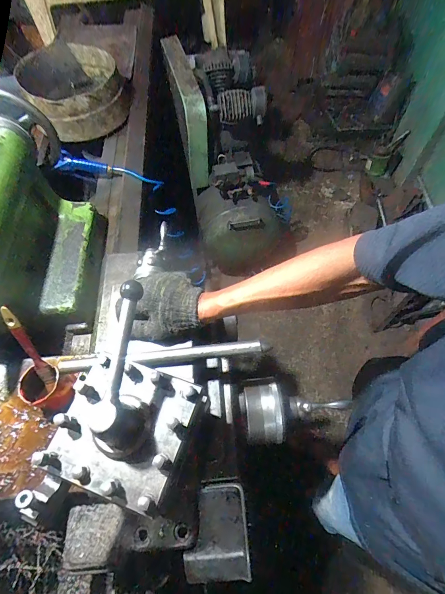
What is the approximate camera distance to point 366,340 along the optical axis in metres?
1.447

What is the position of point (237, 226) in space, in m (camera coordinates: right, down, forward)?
(0.059, -0.276, 1.247)

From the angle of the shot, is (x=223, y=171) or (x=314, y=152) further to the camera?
(x=314, y=152)

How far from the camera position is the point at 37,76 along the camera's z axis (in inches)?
40.47

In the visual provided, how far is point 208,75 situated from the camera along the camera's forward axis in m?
1.184

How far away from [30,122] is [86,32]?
1.028m

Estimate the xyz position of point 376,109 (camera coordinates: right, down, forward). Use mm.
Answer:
(861, -1045, 1769)

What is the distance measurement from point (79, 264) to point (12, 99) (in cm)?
32.4

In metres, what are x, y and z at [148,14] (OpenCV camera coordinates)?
(-0.293, -1.107, 1.245)

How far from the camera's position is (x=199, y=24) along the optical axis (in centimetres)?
182.7

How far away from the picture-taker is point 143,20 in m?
1.250

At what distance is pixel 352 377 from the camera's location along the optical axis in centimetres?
138.3

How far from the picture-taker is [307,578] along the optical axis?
1.065 meters

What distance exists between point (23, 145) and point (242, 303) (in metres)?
0.557

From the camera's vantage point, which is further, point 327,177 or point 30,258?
point 327,177

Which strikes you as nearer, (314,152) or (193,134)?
(193,134)

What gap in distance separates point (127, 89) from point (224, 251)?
68.6 centimetres

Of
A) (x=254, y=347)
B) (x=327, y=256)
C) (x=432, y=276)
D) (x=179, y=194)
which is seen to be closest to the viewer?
(x=432, y=276)

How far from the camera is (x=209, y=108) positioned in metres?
1.125

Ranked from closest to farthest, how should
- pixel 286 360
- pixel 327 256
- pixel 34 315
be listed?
pixel 327 256 < pixel 34 315 < pixel 286 360

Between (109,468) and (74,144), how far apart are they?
0.975m

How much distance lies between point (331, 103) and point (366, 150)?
1.557 feet

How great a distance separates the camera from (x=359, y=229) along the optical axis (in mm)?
1718
